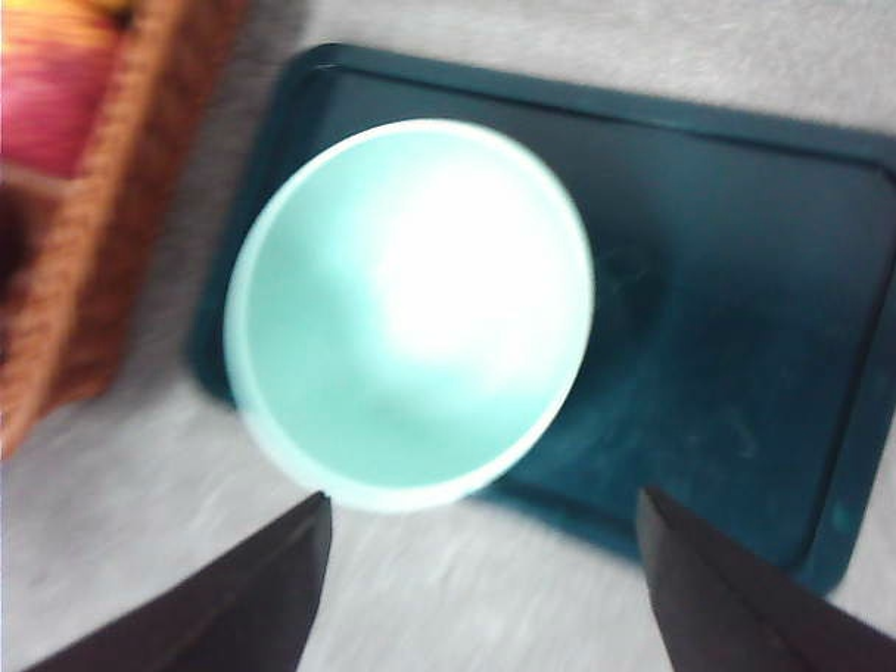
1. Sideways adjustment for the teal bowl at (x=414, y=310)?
Something like 0.028 meters to the left.
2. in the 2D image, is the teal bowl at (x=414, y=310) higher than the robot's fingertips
Yes.
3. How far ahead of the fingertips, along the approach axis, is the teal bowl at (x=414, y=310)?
Around 0.149 meters to go.
